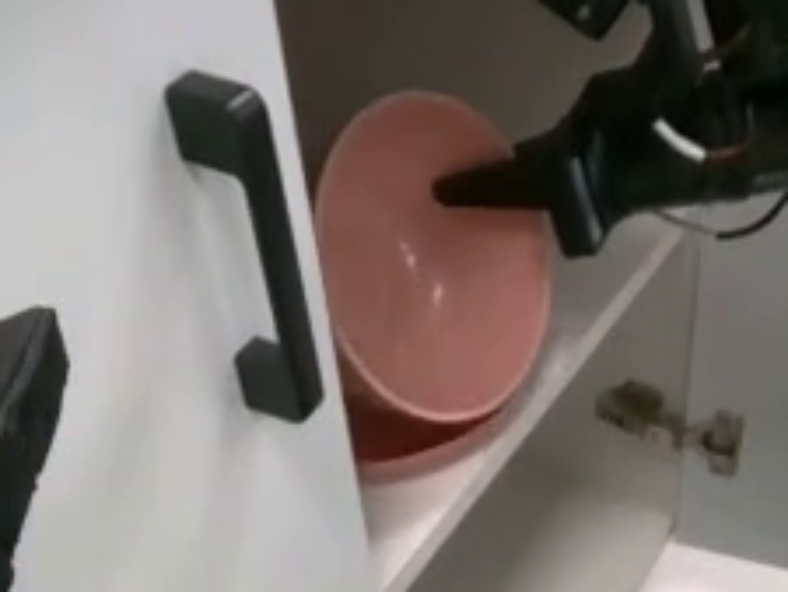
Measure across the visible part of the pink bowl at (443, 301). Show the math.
Actual span ≈ 15.1 cm
Endpoints: (410, 92), (462, 421)
Span in pixels = √((462 - 410)² + (421 - 92)²) = 333 px
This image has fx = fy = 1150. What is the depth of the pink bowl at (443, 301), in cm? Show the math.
Depth = focal length · actual span / span in pixels = 1150 · 15.1 / 333 = 52.1 cm
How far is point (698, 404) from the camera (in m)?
0.79
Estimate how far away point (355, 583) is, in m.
0.42
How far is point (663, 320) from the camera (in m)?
0.76
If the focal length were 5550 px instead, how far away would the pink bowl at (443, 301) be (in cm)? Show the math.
Depth = focal length · actual span / span in pixels = 5550 · 15.1 / 333 = 251.7 cm
